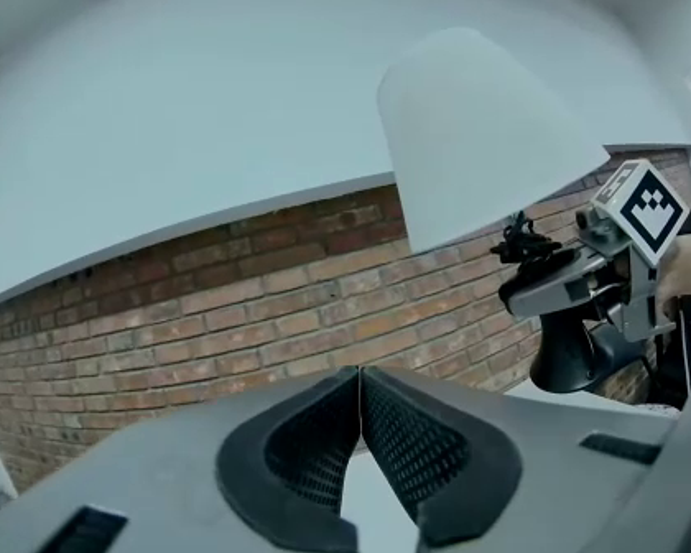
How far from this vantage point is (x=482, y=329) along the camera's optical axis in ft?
2.198

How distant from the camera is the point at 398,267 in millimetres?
661

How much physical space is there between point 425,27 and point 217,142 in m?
0.749

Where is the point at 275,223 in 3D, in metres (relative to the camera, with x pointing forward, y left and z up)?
(0.638, 0.187, 0.140)

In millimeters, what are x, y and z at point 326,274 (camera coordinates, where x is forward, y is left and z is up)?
(644, 49, 6)

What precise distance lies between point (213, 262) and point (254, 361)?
0.917 feet

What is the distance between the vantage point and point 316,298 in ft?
2.094

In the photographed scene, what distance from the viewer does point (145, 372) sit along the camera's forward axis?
586 mm

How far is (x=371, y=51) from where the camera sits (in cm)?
52.9

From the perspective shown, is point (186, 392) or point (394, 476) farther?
point (186, 392)

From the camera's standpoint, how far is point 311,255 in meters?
0.643

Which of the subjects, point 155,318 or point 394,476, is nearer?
point 394,476

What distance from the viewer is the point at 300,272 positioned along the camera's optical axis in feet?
2.094

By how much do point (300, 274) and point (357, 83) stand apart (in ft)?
1.714

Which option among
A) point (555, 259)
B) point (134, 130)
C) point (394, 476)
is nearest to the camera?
point (394, 476)

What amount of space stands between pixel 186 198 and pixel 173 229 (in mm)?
85

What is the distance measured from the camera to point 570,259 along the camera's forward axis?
7.62 inches
